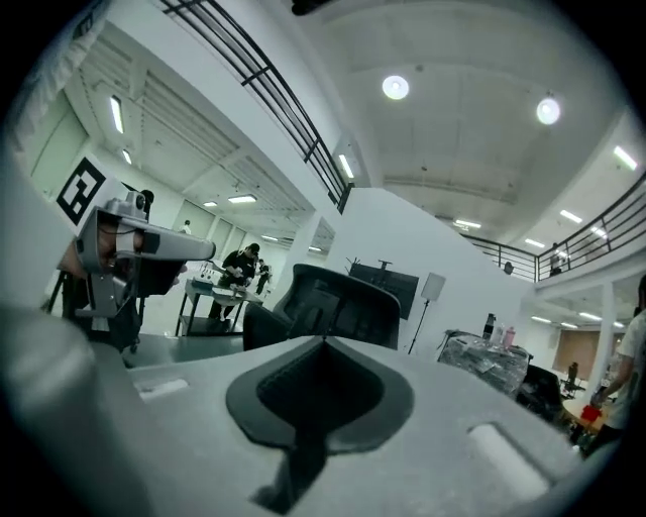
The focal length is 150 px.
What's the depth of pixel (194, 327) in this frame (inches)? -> 52.2 in
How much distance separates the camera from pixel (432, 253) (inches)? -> 95.1 in
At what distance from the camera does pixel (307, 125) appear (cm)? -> 230.0 cm
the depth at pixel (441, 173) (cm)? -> 445.6 cm
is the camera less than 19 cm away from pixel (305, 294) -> no
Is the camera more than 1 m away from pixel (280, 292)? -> yes
